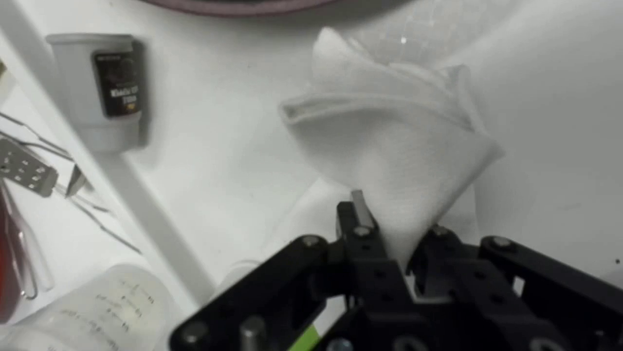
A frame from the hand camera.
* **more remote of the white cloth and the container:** the container
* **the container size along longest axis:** 2.8 in
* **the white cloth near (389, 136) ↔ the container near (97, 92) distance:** 6.8 in
